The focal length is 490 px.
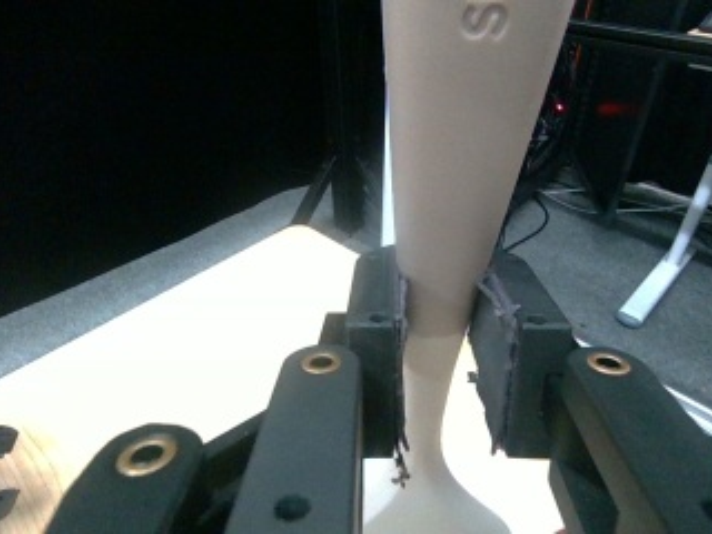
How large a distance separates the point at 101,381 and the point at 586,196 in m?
1.835

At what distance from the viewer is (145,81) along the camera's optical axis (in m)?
1.309

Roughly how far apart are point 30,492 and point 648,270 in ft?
5.300

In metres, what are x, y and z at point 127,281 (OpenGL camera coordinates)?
(-0.710, -0.045, -1.559)

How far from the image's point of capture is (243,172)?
164.9 cm

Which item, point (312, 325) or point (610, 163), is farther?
point (610, 163)

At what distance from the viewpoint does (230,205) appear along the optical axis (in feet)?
5.502

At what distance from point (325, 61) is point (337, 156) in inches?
11.76

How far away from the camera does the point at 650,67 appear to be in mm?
1292

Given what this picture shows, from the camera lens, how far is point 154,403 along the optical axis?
0.468 meters

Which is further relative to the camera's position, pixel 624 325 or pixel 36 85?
pixel 624 325

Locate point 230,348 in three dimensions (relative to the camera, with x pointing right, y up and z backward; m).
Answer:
(-0.132, -0.086, -0.520)

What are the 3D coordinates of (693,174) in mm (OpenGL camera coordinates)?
(1253, 344, -1707)

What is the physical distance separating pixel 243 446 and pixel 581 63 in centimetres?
205.3

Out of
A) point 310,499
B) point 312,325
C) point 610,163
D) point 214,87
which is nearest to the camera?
point 310,499

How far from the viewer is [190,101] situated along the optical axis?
141.6cm

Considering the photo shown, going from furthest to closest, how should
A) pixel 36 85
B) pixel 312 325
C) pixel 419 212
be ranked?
pixel 36 85 > pixel 312 325 > pixel 419 212

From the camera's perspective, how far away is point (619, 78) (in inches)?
59.11

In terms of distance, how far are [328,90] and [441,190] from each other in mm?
1509

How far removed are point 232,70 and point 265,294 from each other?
109.4cm

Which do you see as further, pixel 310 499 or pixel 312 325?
pixel 312 325

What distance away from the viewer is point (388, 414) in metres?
0.079

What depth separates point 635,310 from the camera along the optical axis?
4.224ft
